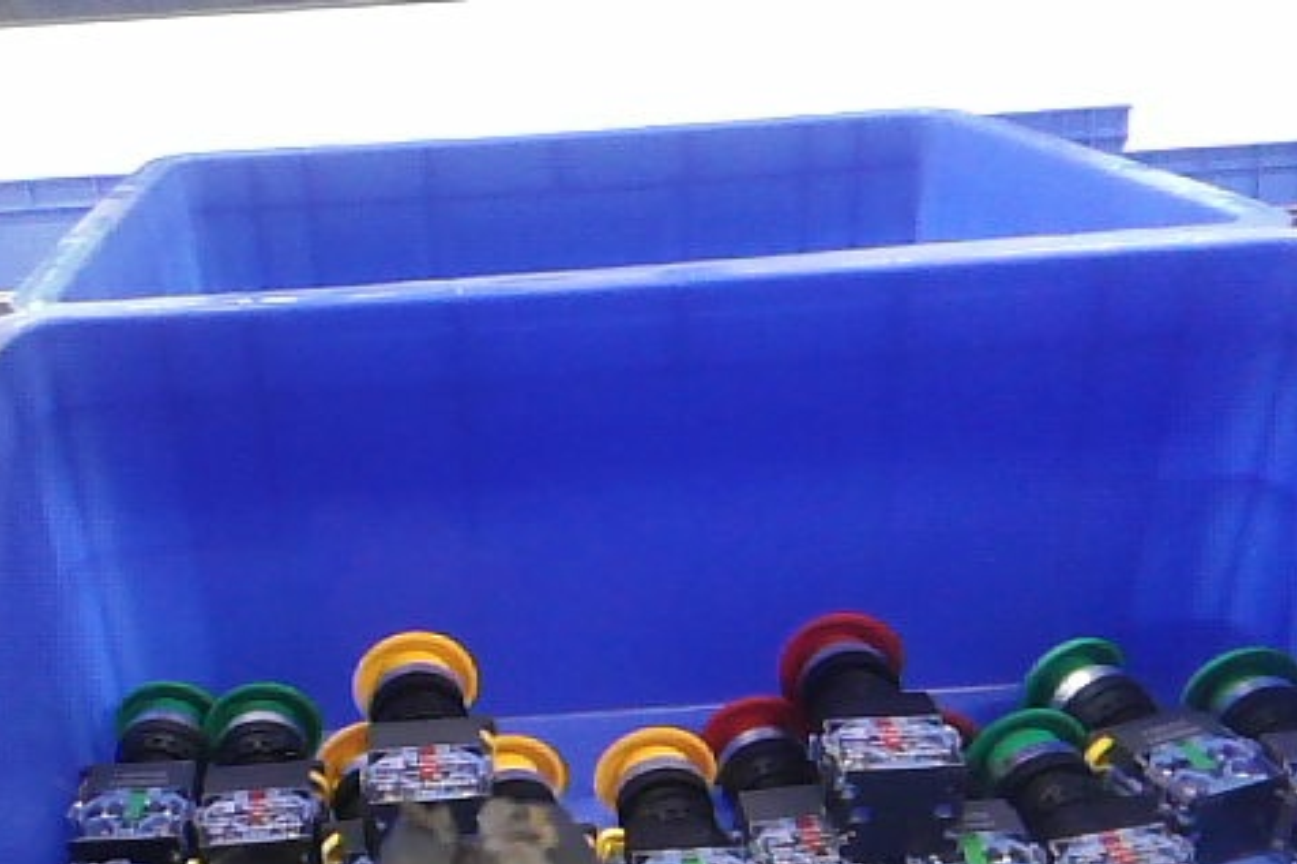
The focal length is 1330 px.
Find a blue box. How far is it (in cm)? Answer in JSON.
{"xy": [282, 219], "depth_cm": 71.4}
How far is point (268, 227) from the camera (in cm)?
71.4
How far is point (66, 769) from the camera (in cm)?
40.5
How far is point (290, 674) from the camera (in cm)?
46.7
